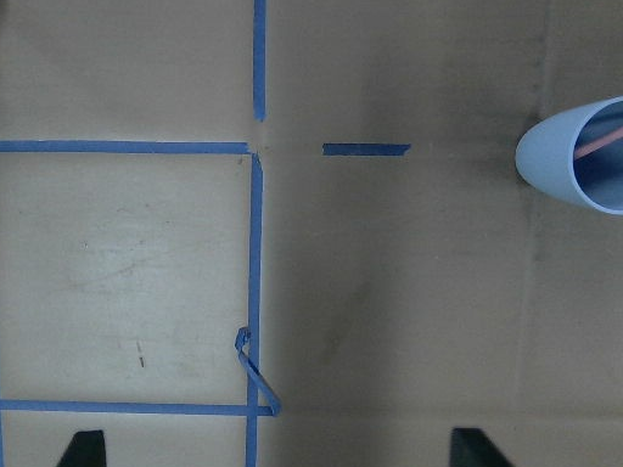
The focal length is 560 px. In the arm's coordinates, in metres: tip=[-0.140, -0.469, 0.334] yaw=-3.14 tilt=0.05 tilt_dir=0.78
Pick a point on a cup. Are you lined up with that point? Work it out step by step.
Cup: pixel (565, 139)
Spot straight below the gripper: (264, 244)
Offset right in the image ~ 0.201 m
Offset up in the image ~ 0.088 m
Image right, in the arm's axes = (cos(yaw), sin(yaw)) = (cos(-3.14), sin(-3.14)) = (-1.000, -0.002)
Image up, in the arm's axes = (-sin(yaw), cos(yaw)) = (0.002, -1.000)
Move = offset right * image right + offset up * image up = 0.201 * (-1.000, -0.002) + 0.088 * (0.002, -1.000) = (-0.201, -0.088) m
Target = tip + move = (-0.140, -0.469) + (-0.201, -0.088) = (-0.341, -0.557) m
Distance to move = sqrt((-0.201)**2 + (-0.088)**2) = 0.219 m
Lined up (within 0.02 m)? 0.219 >= 0.02, so no
